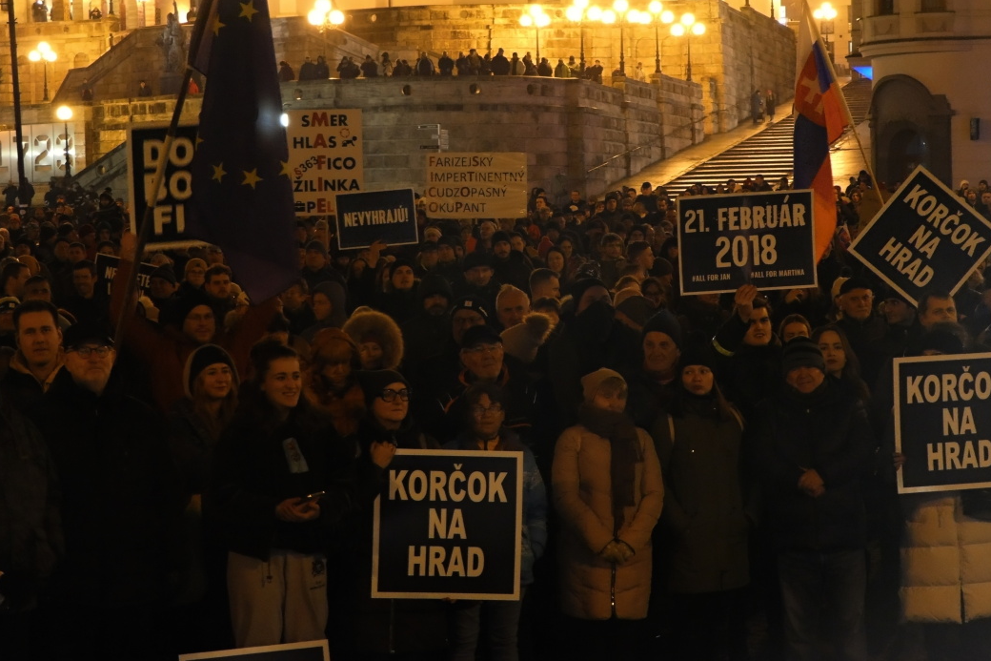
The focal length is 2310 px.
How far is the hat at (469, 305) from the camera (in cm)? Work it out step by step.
Edges: (451, 311), (489, 317)
Physical span: about 19.6 cm
Span in pixels = sqrt((489 - 451)^2 + (317 - 311)^2) = 38 px
Distance from the camera = focal length * physical span / span in pixels = 2310 * 19.6 / 38 = 1191.5 cm
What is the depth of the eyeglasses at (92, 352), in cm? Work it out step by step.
Edges: (70, 352), (114, 349)
Physical span: about 16.7 cm
Span in pixels = sqrt((114 - 70)^2 + (352 - 349)^2) = 44 px
Distance from the camera = focal length * physical span / span in pixels = 2310 * 16.7 / 44 = 876.8 cm
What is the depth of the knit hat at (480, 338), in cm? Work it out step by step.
Edges: (460, 346), (501, 338)
Physical span: about 18.8 cm
Span in pixels = sqrt((501 - 460)^2 + (346 - 338)^2) = 42 px
Distance from the camera = focal length * physical span / span in pixels = 2310 * 18.8 / 42 = 1034.0 cm
